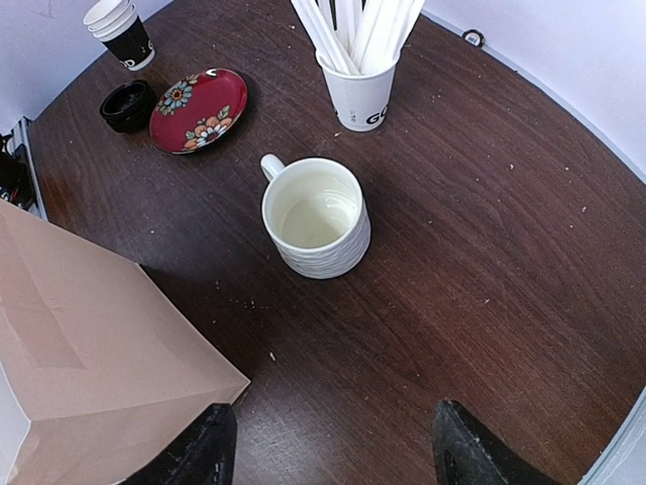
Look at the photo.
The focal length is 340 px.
For the fingertips to be even with the cup @ column 315, row 214, the arm must advance 278 mm.
The axial distance from the jaws to the bag @ column 108, row 373 is 47 mm.
Laterally, the bag @ column 108, row 373 lies away from the gripper tips by 122 mm to the left.
Measured left/right from the fingertips, the cup @ column 315, row 214 sits 16 mm to the left.
